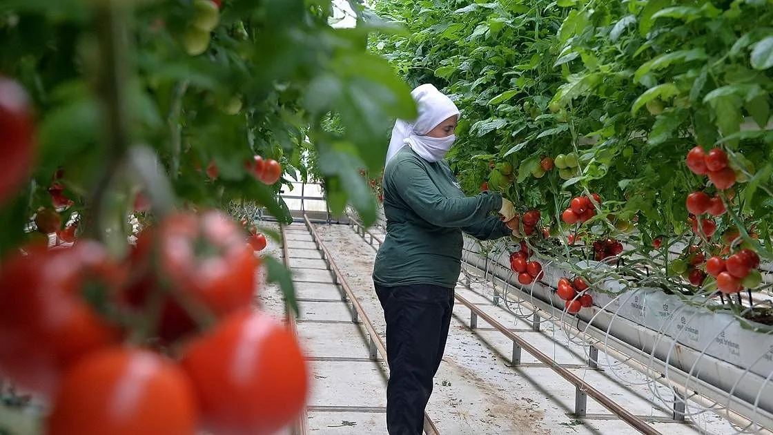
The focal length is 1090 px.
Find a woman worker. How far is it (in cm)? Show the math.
Location: (425, 251)
Edge pixels: (406, 434), (437, 90)
Size in the image = √((437 − 406)² + (434 − 90)²) = 345 px
Physical size ≈ 137.5 cm
Distance = focal length × physical size / size in the image = 1090 × 137.5 / 345 = 434.4 cm
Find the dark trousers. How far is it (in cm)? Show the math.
Location: (413, 349)
Edge pixels: (404, 434), (420, 284)
Size in the image = √((420 − 404)² + (434 − 284)²) = 151 px
Physical size ≈ 59.5 cm
Distance = focal length × physical size / size in the image = 1090 × 59.5 / 151 = 429.5 cm
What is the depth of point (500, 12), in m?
4.615
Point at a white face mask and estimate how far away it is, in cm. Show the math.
Location: (431, 146)
Edge pixels: (405, 142), (450, 148)
Size in the image = √((450 − 405)² + (148 − 142)²) = 45 px
Physical size ≈ 18.3 cm
Distance = focal length × physical size / size in the image = 1090 × 18.3 / 45 = 443.3 cm
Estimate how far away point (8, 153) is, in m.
1.852
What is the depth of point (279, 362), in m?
1.870
